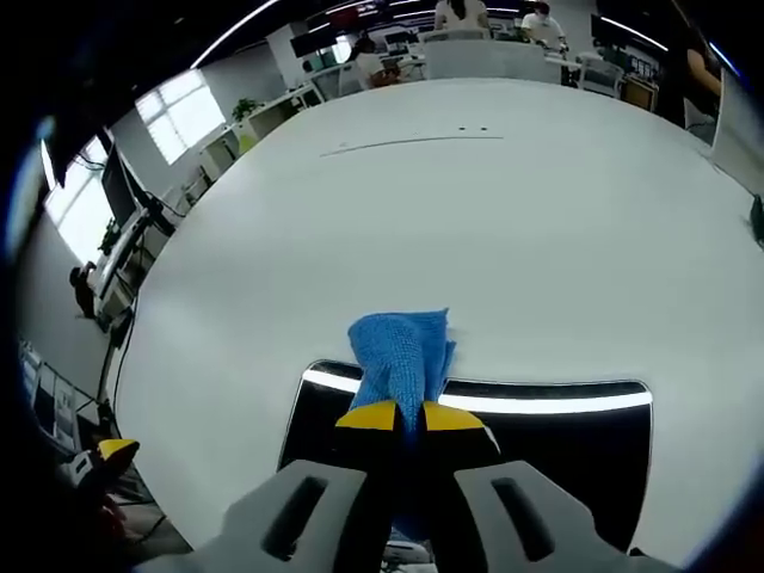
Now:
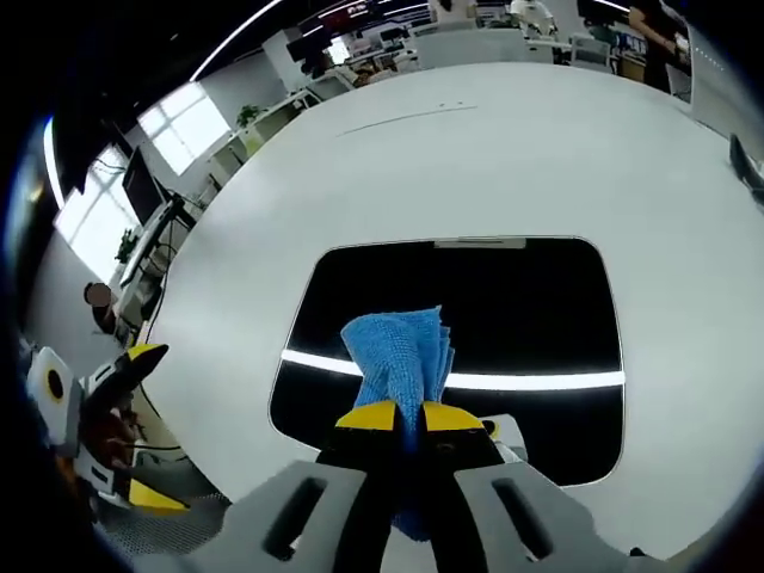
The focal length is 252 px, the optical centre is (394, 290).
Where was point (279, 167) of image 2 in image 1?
[258, 187]
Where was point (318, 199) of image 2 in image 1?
[295, 256]
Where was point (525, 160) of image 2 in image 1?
[573, 238]
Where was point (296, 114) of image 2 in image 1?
[293, 112]
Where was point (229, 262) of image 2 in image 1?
[191, 318]
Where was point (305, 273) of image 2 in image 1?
[277, 383]
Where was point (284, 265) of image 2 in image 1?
[251, 357]
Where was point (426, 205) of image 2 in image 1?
[446, 308]
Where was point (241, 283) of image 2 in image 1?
[203, 361]
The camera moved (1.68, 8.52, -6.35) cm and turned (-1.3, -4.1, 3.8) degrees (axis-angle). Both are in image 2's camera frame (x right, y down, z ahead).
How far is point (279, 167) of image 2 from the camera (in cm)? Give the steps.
In image 1: (258, 187)
Lens distortion: too large to triangulate
Depth ~ 45.2 cm
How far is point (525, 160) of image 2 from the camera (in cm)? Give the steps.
In image 1: (573, 238)
Lens distortion: too large to triangulate
Depth ~ 22.4 cm
